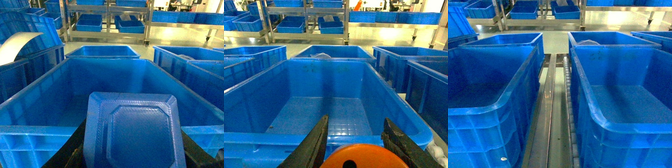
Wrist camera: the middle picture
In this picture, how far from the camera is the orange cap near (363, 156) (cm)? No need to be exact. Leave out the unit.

6

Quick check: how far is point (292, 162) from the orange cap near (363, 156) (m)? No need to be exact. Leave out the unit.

0.03

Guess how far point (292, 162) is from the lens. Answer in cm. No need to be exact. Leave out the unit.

6

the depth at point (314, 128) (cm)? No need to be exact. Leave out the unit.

9

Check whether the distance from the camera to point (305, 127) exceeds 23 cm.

yes

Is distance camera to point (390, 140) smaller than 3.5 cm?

no

